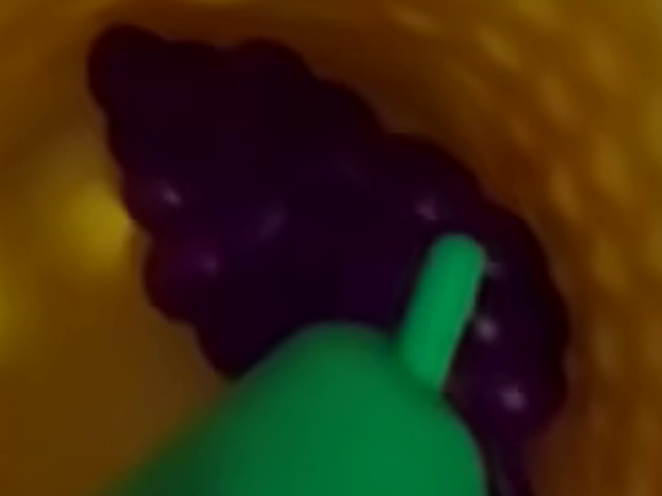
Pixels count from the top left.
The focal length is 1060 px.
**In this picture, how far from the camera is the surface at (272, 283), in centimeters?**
I'd say 20.2 centimeters.

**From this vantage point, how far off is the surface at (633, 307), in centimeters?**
I'd say 17.6 centimeters.

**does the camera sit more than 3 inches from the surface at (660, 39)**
yes

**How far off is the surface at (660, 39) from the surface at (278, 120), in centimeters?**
Approximately 8.1 centimeters.

